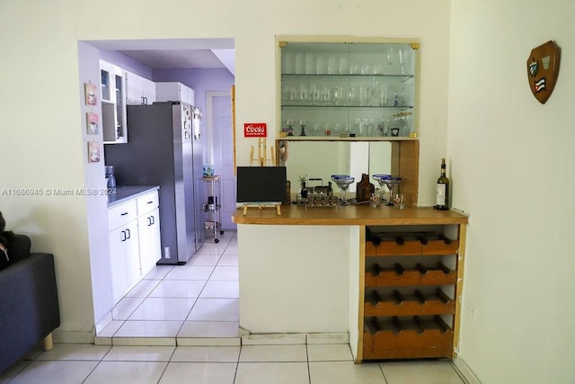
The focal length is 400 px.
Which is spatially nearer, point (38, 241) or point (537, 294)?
point (537, 294)

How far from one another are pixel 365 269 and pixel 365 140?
0.89 meters

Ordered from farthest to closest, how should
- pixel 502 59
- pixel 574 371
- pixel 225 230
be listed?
pixel 225 230, pixel 502 59, pixel 574 371

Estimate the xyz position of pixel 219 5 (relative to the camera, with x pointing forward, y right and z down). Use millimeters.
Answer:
(2639, -448, -1229)

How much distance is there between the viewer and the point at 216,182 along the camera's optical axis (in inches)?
235

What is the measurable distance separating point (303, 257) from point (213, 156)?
3.66m

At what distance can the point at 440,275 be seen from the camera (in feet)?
8.23

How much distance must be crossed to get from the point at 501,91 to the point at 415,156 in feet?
2.54

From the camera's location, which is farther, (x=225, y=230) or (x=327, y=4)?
(x=225, y=230)

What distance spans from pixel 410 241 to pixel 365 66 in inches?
48.7

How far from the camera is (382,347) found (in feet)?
8.40

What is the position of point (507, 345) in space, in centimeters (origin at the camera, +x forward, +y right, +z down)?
(201, 110, 77)

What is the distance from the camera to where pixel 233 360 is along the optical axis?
2654mm

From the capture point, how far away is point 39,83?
8.82 ft

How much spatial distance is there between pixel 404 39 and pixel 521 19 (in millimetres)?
855

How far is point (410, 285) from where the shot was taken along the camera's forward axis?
255cm

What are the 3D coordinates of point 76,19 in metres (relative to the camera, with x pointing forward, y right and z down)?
(2.64, -1.39, -1.14)

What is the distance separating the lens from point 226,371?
99.5 inches

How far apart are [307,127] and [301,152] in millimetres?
205

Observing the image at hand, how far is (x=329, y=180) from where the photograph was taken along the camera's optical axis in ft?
9.80

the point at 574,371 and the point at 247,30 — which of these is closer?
the point at 574,371

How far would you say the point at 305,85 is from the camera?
2797mm

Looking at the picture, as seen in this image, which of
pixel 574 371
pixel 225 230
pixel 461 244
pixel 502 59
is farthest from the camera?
pixel 225 230
